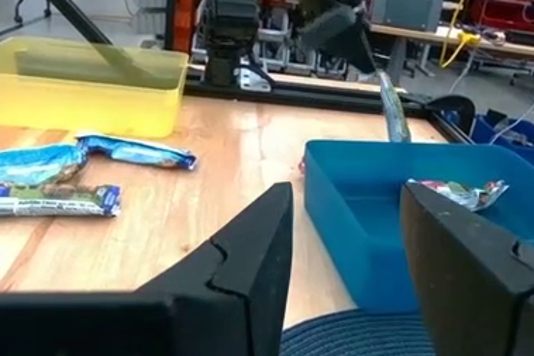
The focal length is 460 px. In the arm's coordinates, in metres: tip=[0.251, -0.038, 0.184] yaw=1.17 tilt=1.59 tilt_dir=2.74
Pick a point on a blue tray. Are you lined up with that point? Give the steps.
Blue tray: pixel (355, 170)
Going straight down, the gripper lands: below the picture
Error right in the picture: about 0.069 m
Error up in the picture: about 0.365 m
Picture right, in the arm's axes = (cos(yaw), sin(yaw)) = (cos(1.17), sin(1.17)) = (0.390, 0.921)
Picture up, in the arm's axes = (-sin(yaw), cos(yaw)) = (-0.921, 0.390)
Move = error right * picture right + error up * picture up = 0.069 * (0.390, 0.921) + 0.365 * (-0.921, 0.390) = (-0.309, 0.206) m
New position = tip + move = (0.251, -0.038) + (-0.309, 0.206) = (-0.058, 0.168) m
Length of the move = sqrt((-0.309)^2 + 0.206^2) = 0.371 m
Lined up (within 0.02 m)? 0.371 >= 0.02, so no
